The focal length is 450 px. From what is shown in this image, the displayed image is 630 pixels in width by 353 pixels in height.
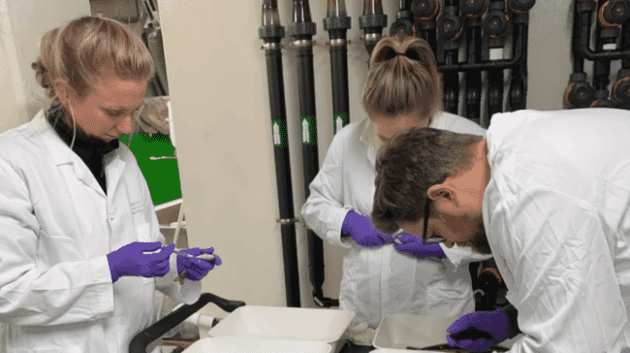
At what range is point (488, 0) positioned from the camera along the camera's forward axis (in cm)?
172

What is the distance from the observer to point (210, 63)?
2.13 m

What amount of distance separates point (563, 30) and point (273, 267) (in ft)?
5.47

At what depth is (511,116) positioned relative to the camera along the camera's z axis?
0.81 m

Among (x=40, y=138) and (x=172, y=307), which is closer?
(x=40, y=138)

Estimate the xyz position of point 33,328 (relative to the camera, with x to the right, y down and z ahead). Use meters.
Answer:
(-0.65, 0.35, 1.03)

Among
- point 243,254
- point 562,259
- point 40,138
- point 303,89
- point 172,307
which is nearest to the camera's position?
point 562,259

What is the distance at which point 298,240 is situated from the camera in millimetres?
2234

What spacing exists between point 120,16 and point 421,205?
3144mm

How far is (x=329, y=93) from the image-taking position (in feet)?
6.77

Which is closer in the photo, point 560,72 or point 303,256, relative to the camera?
point 560,72

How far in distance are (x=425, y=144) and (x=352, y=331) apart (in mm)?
654

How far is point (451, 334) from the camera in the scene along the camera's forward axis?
1095 millimetres

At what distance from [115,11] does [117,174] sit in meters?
2.56

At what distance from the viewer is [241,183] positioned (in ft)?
7.32

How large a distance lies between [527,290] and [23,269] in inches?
38.8

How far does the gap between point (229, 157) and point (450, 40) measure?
1.15 meters

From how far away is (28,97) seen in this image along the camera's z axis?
1.52 m

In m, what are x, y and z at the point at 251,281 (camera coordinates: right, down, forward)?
(-0.33, 0.54, 2.32)

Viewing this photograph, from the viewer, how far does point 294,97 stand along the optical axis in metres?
2.10

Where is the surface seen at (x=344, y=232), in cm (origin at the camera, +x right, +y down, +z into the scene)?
(10, 19, 149)

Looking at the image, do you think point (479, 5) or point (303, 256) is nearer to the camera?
point (479, 5)

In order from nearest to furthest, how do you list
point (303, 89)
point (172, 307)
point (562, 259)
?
point (562, 259) < point (303, 89) < point (172, 307)
